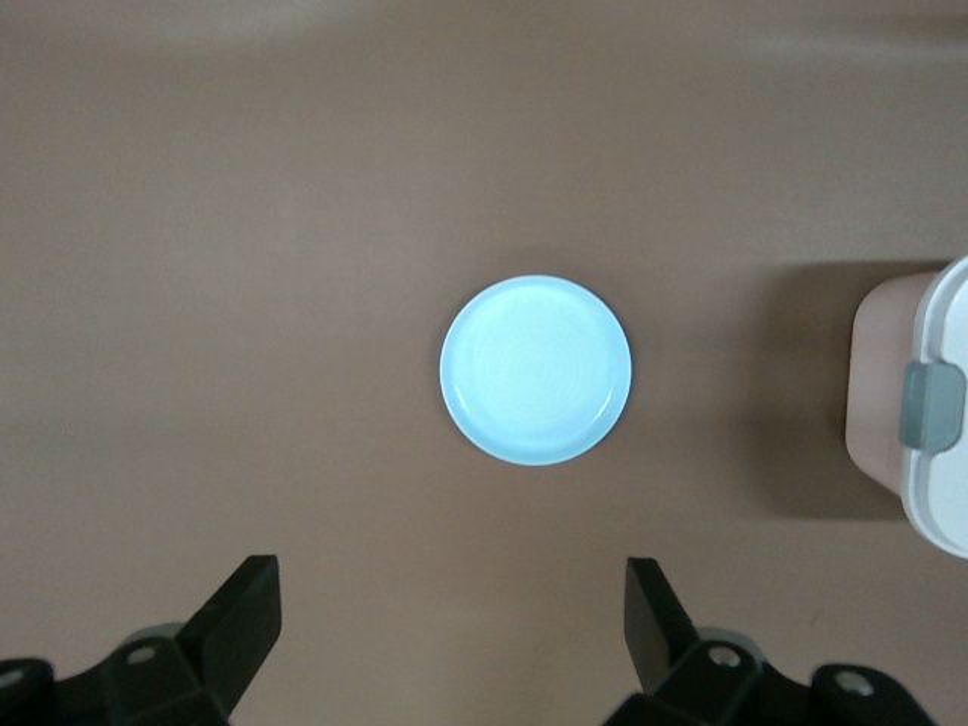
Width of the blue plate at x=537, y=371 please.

18.7 centimetres.

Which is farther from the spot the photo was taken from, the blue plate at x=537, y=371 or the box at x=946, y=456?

The blue plate.

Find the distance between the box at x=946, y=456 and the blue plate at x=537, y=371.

33.4 centimetres.

